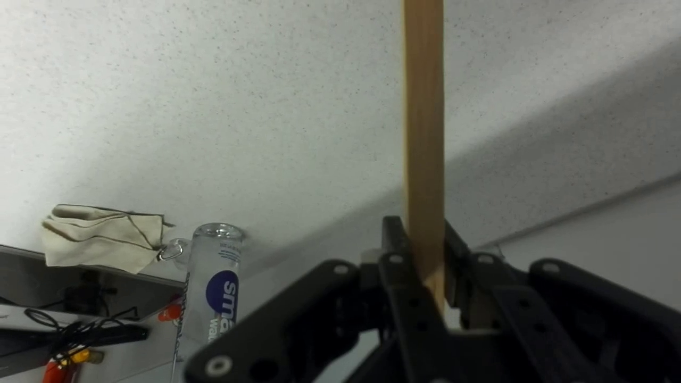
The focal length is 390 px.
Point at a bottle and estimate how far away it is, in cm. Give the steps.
Pixel: (211, 285)
Edge pixels: (182, 300), (236, 308)
Size in pixels = √((236 − 182)² + (308 − 300)²) = 55 px
True size ≈ 7.1 cm
Distance = focal length × true size ÷ size in pixels = 390 × 7.1 ÷ 55 = 50.3 cm
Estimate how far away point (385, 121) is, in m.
0.412
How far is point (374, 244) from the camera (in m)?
0.550
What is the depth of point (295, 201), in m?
0.534
